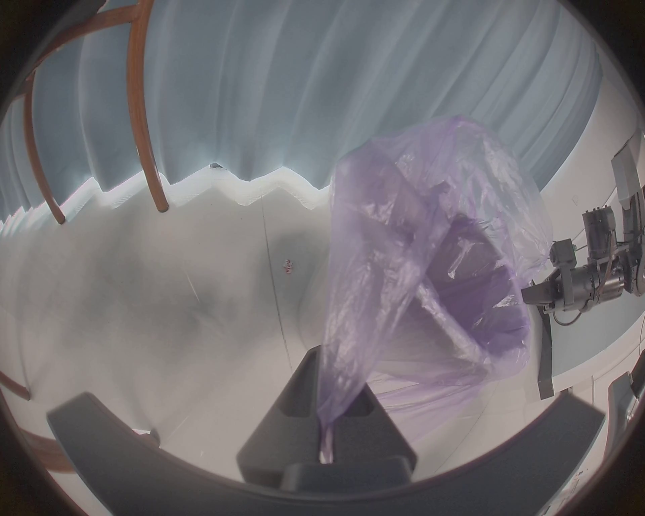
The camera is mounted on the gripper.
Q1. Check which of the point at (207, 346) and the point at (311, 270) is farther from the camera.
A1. the point at (311, 270)

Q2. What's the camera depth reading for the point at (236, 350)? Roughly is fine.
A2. approx. 219 mm

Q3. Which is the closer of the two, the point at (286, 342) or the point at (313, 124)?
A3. the point at (286, 342)

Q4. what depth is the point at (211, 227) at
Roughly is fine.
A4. approx. 321 mm

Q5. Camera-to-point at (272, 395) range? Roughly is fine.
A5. approx. 198 mm

